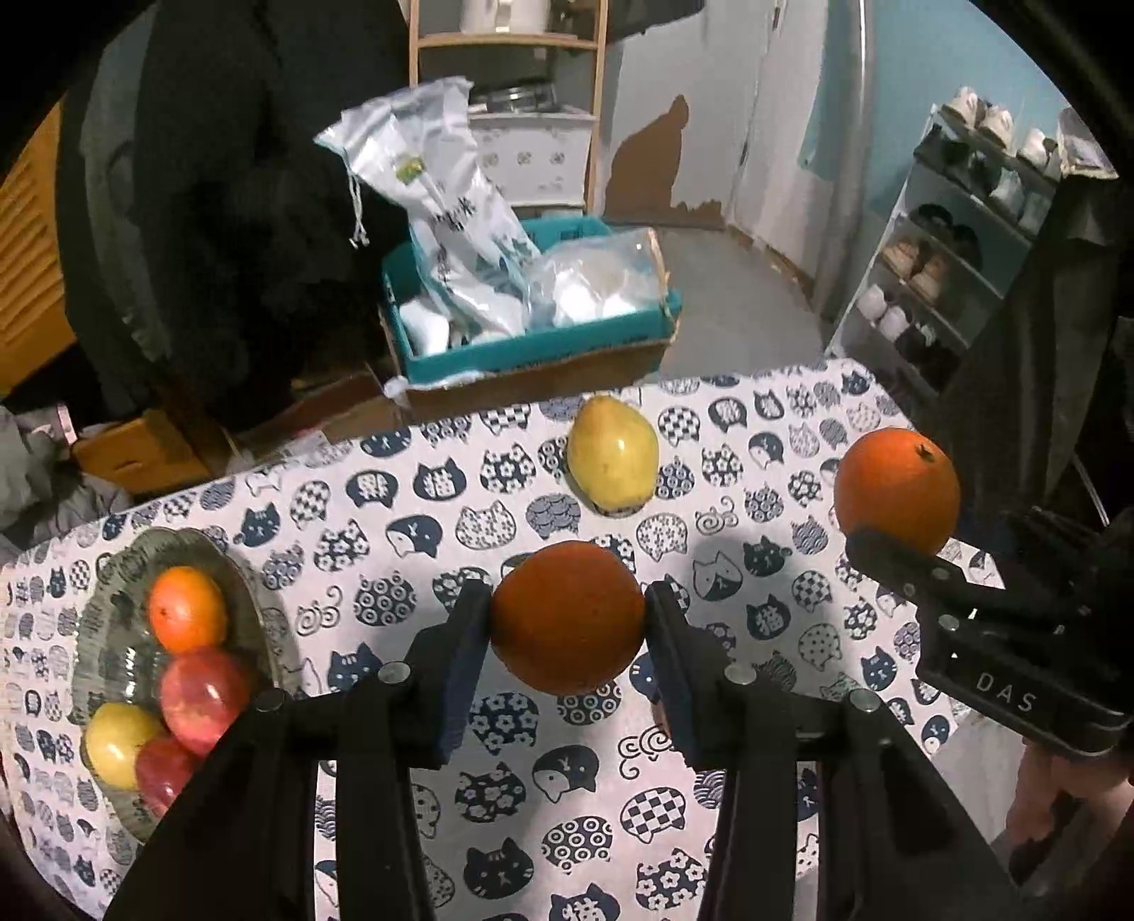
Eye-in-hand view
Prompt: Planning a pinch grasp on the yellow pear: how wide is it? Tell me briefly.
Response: That'd be about 6.6 cm.

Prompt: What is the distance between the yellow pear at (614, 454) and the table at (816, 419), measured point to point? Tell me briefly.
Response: About 26.0 cm apart.

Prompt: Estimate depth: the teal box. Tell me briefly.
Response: Depth: 46.7 cm.

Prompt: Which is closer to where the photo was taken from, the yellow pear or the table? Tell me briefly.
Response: The yellow pear is the nearer one.

